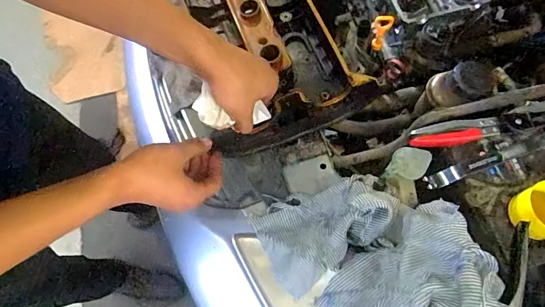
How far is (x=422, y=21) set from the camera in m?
0.774

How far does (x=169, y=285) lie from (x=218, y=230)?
70.0 centimetres

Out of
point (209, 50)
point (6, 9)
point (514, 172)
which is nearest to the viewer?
point (209, 50)

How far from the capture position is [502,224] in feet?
1.780

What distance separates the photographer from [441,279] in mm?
405

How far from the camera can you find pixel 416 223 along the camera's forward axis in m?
0.462

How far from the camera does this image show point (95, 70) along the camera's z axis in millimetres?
1592

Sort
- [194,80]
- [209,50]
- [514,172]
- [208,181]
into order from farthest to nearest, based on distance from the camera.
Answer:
[194,80] → [514,172] → [208,181] → [209,50]

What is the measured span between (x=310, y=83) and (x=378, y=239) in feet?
0.829

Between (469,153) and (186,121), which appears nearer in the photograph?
(469,153)

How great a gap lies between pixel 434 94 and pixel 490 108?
3.69 inches

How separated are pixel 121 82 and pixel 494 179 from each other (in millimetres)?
1440

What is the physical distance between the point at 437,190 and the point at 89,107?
144.0 cm

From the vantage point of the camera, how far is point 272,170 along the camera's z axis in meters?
0.598

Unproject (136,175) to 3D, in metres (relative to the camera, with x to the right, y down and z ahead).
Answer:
(-0.152, 0.025, 0.424)

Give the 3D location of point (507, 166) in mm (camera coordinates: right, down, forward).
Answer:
(355, 20, 576)

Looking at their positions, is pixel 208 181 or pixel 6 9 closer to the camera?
pixel 208 181

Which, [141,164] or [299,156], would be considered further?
[299,156]

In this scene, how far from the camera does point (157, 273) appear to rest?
1259mm

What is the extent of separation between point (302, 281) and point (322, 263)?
0.050 meters

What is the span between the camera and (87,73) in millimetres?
1593

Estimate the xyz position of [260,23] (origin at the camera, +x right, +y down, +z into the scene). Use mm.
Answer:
(-19, -202, 593)

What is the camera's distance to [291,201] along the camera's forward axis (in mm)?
564
